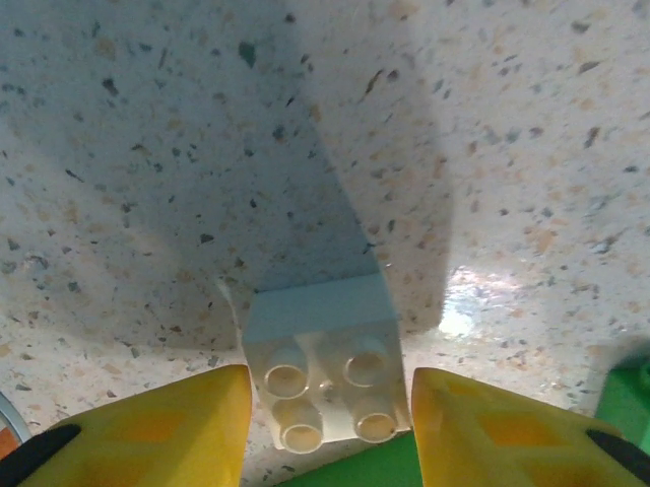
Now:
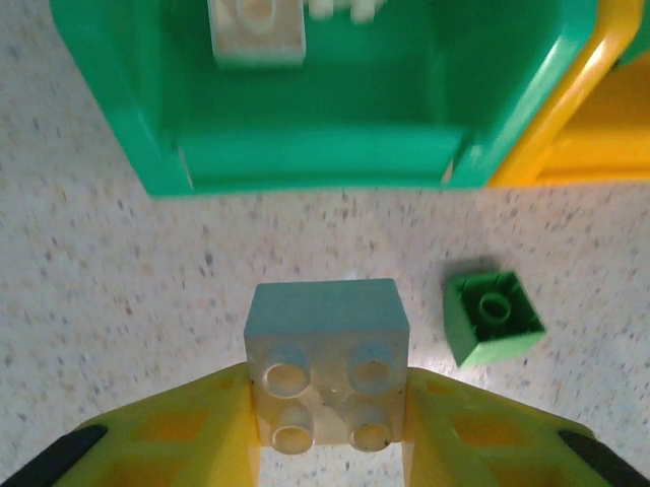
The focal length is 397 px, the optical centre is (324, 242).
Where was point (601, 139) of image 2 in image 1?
out of view
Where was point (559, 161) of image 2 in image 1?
out of view
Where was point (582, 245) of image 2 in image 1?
out of view
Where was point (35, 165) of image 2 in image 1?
out of view
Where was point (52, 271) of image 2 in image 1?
out of view
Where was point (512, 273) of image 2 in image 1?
out of view
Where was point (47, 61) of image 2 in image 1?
out of view
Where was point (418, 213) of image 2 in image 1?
out of view
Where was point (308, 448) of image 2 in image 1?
moved
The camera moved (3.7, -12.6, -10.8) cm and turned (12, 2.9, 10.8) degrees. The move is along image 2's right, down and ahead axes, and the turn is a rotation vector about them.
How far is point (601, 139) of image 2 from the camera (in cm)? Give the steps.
Same point in image 1: out of view, so can't triangulate
Depth: about 13.3 cm
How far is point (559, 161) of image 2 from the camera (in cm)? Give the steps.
Same point in image 1: out of view, so can't triangulate
Depth: about 13.8 cm
